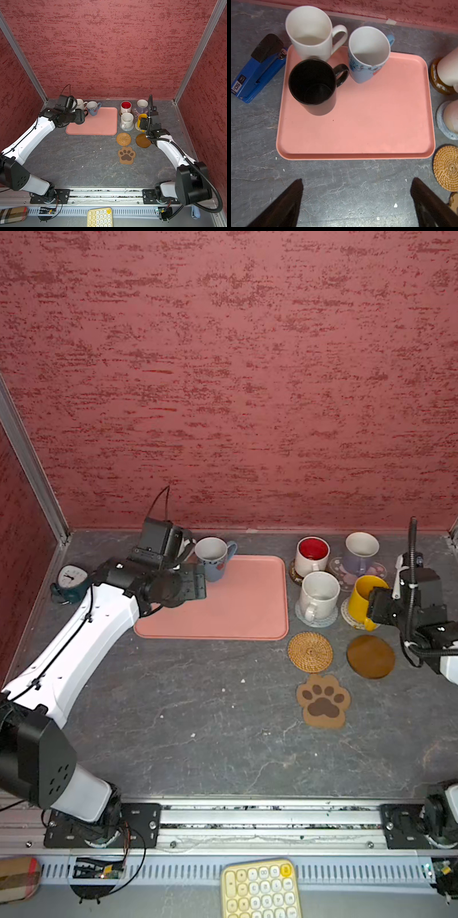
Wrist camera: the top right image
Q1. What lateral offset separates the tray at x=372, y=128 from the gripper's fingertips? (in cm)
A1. Right 4.4 centimetres

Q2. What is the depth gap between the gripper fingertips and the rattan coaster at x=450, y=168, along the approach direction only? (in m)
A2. Roughly 0.174 metres

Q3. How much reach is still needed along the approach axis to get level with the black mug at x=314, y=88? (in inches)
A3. Roughly 9.5 inches

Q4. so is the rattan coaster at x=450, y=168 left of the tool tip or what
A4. No

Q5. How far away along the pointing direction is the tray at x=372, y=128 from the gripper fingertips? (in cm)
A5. Roughly 21.1 centimetres

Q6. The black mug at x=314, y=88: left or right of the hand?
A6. Left

